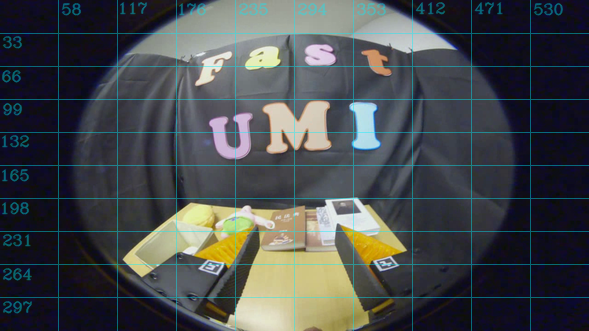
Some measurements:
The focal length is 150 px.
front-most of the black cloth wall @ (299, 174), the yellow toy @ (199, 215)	the yellow toy
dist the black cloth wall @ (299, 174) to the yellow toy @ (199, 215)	62.3 centimetres
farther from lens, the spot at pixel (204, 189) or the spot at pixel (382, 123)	the spot at pixel (204, 189)
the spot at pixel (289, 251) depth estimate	49.3 centimetres
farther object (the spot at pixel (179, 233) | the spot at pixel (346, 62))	the spot at pixel (346, 62)
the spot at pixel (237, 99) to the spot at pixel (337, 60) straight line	70.5 centimetres
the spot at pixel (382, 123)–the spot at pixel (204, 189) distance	131.6 centimetres
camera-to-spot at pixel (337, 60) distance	67.2 centimetres
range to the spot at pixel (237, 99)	80.2 centimetres
